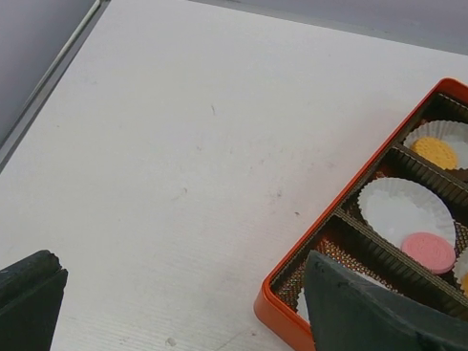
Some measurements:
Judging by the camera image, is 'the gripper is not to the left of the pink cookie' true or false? False
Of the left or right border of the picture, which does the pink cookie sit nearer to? Right
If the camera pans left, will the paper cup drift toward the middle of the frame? No
